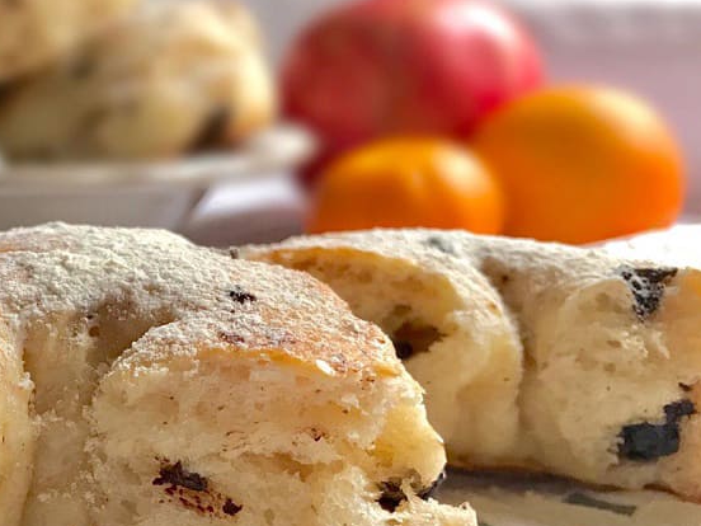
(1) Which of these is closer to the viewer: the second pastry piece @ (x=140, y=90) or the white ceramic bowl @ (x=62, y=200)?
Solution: The white ceramic bowl is nearer.
